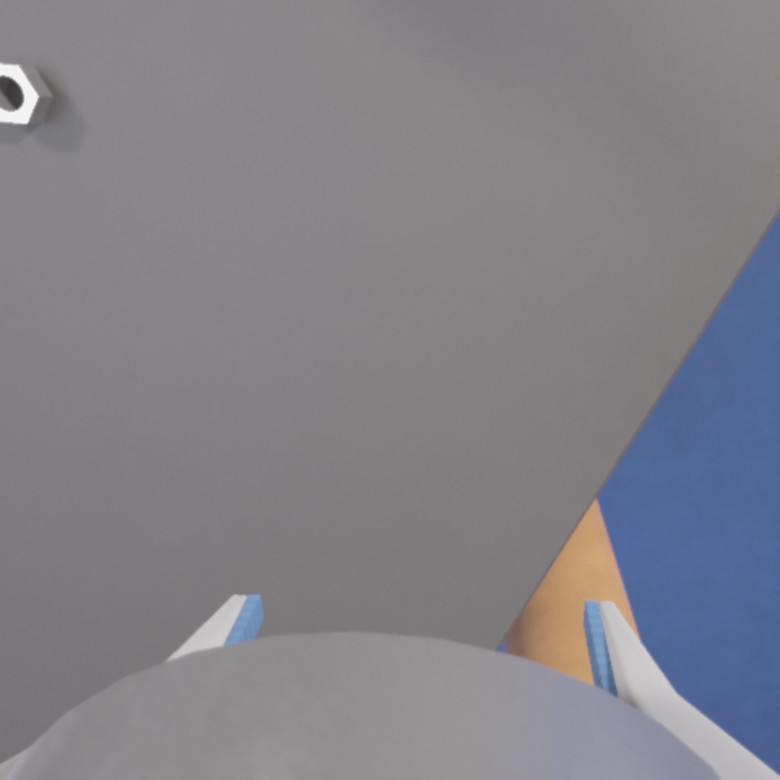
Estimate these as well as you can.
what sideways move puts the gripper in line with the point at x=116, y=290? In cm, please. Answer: Left 11.8 centimeters
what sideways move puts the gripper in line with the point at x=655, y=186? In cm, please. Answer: Right 6.5 centimeters
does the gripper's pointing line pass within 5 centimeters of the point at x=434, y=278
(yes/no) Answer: Yes
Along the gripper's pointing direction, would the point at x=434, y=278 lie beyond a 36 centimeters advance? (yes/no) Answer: No
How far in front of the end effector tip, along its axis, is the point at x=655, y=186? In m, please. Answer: 0.145 meters
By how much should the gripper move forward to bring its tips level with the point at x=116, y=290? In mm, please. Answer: 141 millimeters
